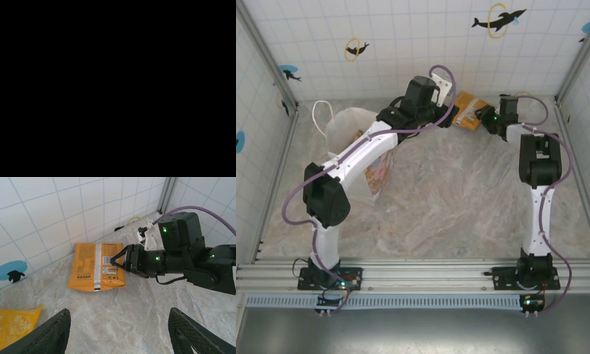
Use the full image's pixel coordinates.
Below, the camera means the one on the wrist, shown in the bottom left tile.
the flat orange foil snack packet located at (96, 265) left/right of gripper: left
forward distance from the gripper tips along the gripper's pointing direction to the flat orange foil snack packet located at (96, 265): 299 millimeters
